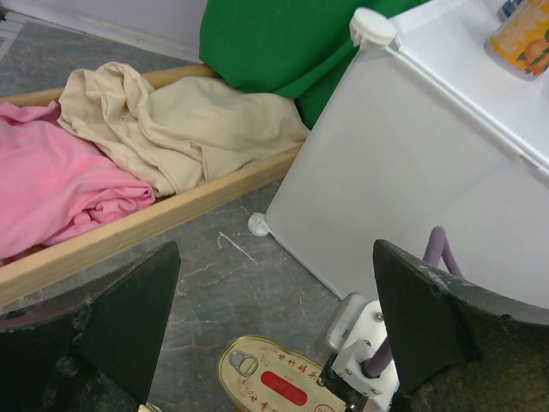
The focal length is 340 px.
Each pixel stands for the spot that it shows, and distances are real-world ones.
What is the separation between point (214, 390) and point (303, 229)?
0.211 metres

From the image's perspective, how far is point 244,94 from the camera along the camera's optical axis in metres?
0.527

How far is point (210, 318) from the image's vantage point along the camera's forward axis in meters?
0.404

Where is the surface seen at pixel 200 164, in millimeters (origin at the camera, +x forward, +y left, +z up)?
(442, 105, 54)

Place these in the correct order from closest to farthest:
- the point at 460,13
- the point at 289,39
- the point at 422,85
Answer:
the point at 422,85 < the point at 460,13 < the point at 289,39

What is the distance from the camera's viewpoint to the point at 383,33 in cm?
24.6

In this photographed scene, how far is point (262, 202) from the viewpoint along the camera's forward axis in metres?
0.523

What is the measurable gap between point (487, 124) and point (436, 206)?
0.085 metres

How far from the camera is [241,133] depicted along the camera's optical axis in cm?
49.2

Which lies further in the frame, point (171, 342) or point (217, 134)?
point (217, 134)

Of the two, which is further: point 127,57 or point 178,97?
point 127,57

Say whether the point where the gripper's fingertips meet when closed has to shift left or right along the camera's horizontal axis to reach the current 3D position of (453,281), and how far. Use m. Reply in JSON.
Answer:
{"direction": "right", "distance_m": 0.051}

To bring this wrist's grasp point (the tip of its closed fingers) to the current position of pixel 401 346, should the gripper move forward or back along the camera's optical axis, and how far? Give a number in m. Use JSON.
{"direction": "back", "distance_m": 0.038}

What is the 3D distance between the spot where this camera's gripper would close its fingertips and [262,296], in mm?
308

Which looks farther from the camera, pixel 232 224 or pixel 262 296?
pixel 232 224

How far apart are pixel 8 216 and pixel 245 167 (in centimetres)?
28.1

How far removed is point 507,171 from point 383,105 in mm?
107

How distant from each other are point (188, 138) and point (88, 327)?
392 millimetres

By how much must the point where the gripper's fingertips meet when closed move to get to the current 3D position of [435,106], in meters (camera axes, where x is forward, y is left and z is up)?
(0.106, -0.122, 0.096)

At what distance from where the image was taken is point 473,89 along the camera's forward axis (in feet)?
0.853

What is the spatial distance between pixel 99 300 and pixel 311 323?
15.26 inches

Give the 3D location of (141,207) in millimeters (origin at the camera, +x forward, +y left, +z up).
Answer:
(410, 169, -2)

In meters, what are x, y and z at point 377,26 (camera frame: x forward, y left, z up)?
(0.248, -0.073, 0.134)

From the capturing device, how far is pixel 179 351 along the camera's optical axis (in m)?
0.373

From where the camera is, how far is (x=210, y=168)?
0.446m

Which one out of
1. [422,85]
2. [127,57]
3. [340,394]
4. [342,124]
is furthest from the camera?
[127,57]

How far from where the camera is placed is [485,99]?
257 mm
